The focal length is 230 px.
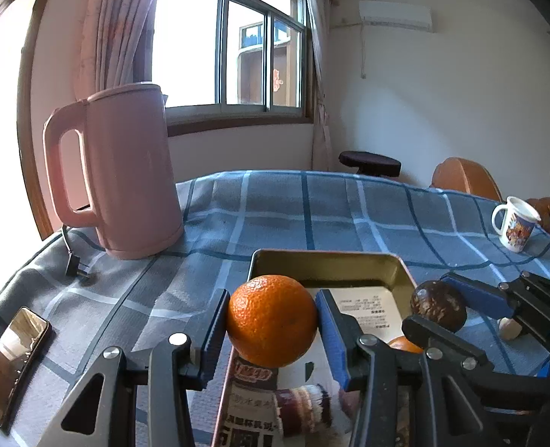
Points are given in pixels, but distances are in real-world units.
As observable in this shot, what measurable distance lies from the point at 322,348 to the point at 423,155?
8.421ft

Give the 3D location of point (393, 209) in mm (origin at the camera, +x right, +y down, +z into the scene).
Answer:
(214, -27, 380)

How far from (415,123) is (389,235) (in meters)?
2.345

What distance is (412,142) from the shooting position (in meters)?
2.063

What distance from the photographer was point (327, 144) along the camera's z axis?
2.350m

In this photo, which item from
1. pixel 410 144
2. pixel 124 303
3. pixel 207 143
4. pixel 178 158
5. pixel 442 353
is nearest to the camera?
pixel 442 353

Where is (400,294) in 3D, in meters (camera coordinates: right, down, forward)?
(0.126, 0.070, 0.200)

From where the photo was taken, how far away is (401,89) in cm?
188.8

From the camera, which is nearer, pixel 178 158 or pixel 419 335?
pixel 419 335

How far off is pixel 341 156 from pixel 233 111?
1.106m

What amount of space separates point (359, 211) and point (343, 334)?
327 millimetres

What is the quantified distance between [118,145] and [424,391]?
1.073ft

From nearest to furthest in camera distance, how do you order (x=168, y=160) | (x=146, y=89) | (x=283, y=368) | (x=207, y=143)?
(x=283, y=368), (x=146, y=89), (x=168, y=160), (x=207, y=143)

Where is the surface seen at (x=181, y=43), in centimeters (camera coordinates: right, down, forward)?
(-51.0, -101.5, 93.1)

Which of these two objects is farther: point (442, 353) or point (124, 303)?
point (124, 303)

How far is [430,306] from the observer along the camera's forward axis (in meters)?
0.099

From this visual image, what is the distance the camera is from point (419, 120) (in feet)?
6.289

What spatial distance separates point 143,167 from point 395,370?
309 millimetres

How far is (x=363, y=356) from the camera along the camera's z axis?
2.70 inches

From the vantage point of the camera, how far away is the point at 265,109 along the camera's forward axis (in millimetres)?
1730

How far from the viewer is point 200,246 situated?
30.1 cm

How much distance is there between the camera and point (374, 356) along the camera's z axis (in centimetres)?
6.5
